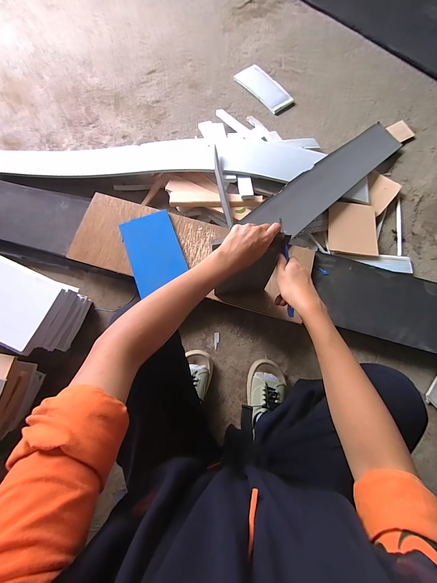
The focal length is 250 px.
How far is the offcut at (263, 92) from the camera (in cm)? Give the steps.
Endpoints: (243, 69), (287, 108)
Physical size ≈ 24.0 cm
Size in the image = sqrt((287 - 243)^2 + (108 - 69)^2) = 59 px
Distance from the camera = focal length * physical size / size in the image = 250 * 24.0 / 59 = 101.7 cm
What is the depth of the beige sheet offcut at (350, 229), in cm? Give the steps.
Endpoints: (352, 202), (352, 255)
Physical size ≈ 17.1 cm
Size in the image = 255 - 202 = 53 px
Distance from the camera = focal length * physical size / size in the image = 250 * 17.1 / 53 = 80.7 cm
